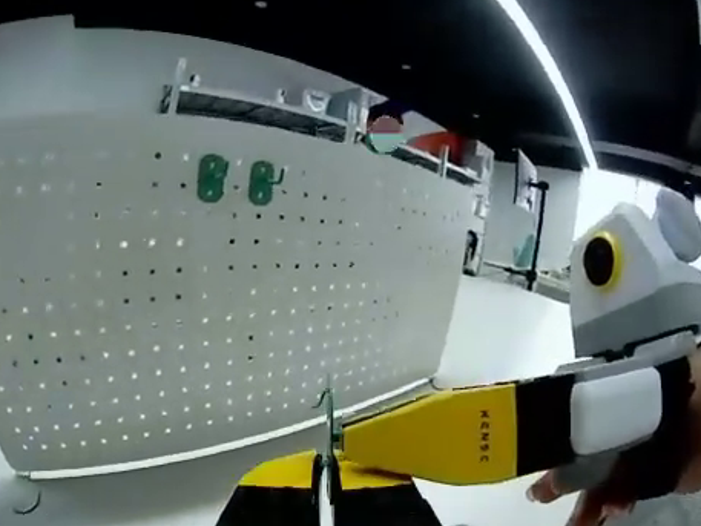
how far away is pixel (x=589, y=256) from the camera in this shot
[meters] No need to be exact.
0.13 m
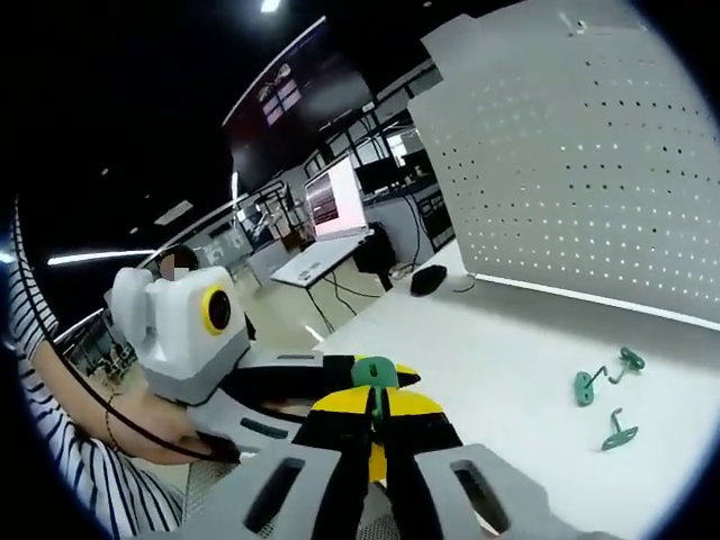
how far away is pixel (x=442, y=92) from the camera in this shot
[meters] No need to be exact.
0.28 m
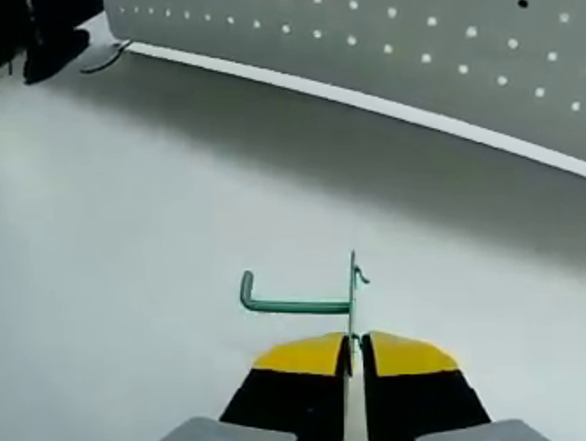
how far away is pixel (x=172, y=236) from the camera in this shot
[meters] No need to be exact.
0.20 m
